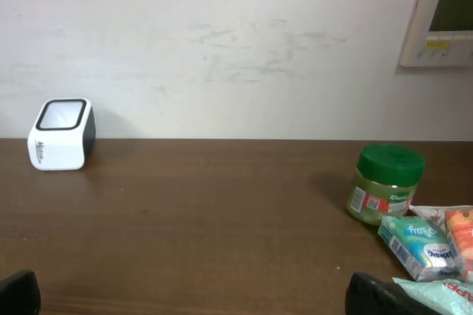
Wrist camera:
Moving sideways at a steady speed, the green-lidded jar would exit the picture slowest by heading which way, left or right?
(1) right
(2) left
2
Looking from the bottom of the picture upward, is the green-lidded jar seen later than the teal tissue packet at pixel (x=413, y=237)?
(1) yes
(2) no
1
